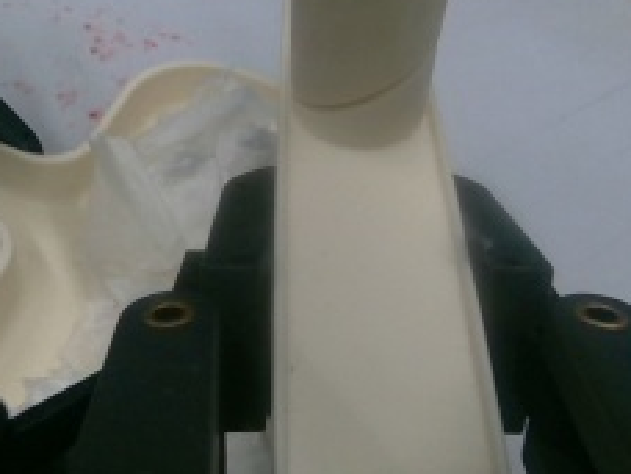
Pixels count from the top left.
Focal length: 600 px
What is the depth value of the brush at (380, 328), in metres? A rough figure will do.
~0.08 metres
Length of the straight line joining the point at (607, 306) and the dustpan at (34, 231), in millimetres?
~165 millimetres
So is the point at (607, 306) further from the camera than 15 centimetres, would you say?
No
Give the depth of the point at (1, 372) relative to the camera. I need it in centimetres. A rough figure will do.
~16 centimetres
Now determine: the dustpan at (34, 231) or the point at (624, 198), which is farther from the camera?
The point at (624, 198)
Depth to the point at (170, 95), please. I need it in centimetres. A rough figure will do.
~22 centimetres
